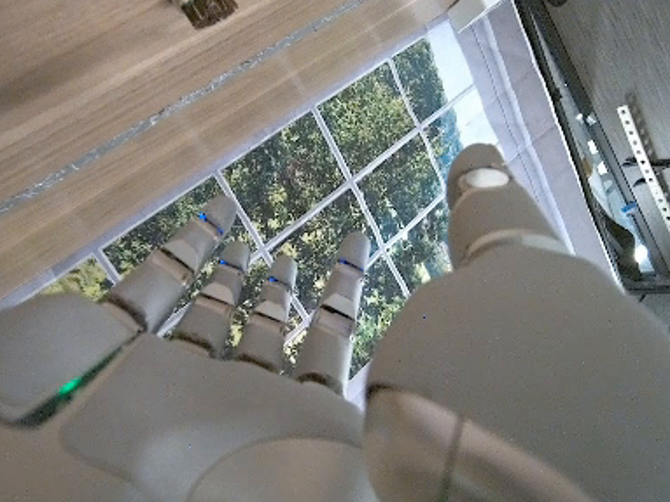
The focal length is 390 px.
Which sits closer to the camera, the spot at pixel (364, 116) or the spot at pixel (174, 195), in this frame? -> the spot at pixel (174, 195)
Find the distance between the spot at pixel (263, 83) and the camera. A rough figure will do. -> 41 centimetres
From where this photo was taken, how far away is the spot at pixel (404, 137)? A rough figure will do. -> 77 centimetres
